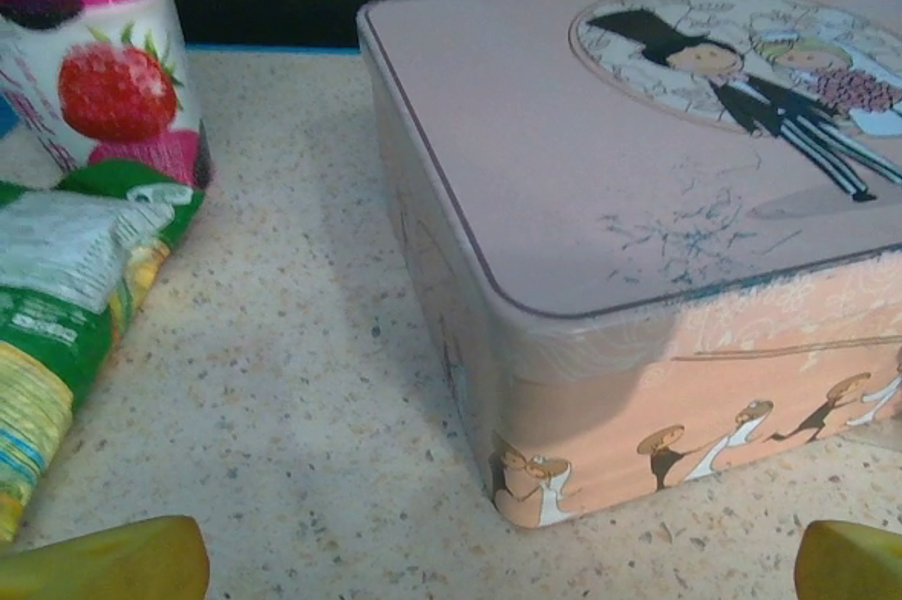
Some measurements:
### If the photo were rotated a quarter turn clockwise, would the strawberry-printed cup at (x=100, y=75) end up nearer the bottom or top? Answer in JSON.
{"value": "top"}

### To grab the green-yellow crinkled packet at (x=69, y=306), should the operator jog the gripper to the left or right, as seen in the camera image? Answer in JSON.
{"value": "left"}

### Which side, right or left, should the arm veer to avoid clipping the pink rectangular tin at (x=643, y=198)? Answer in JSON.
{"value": "left"}

